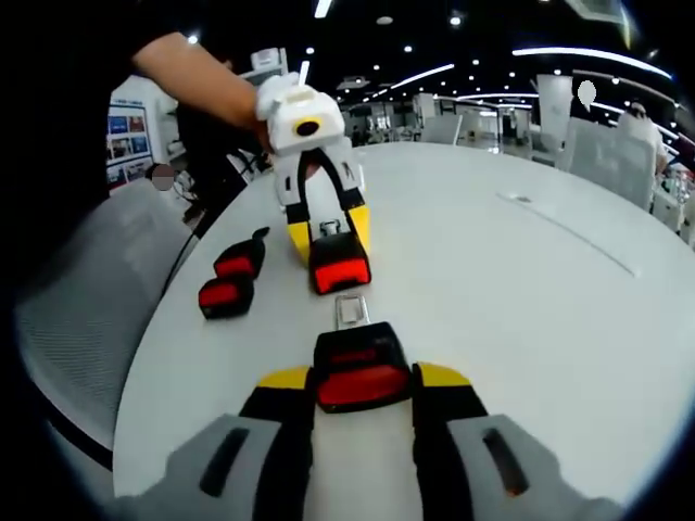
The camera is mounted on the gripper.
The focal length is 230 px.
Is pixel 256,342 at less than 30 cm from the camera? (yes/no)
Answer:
Yes.
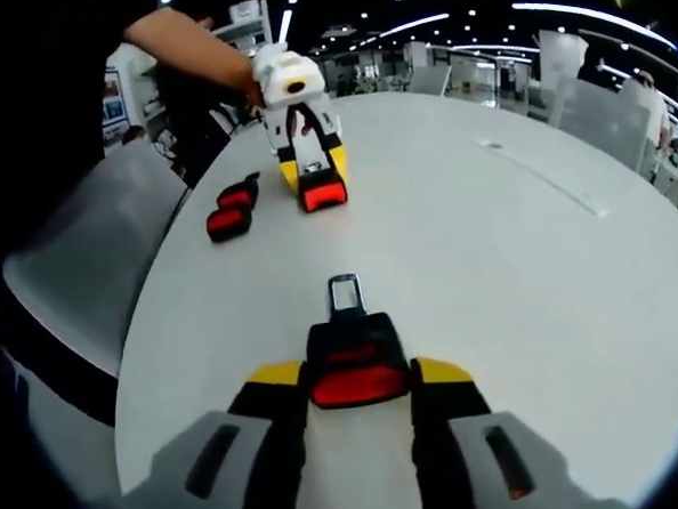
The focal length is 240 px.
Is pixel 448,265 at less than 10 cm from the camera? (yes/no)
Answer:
No.
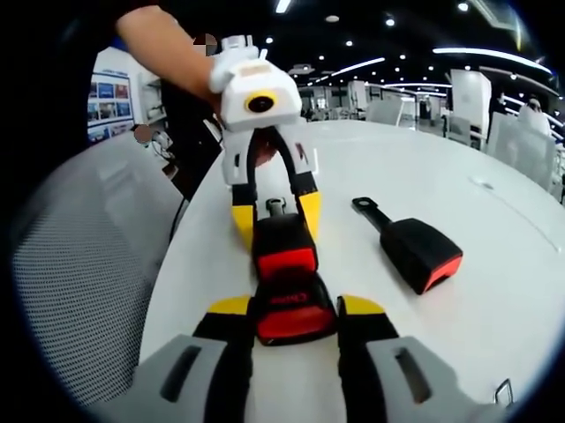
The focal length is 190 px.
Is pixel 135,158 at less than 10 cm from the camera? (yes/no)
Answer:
No.
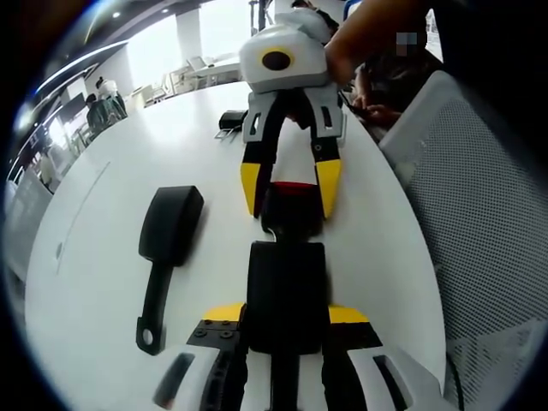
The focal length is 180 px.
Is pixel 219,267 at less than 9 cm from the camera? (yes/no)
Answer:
No.
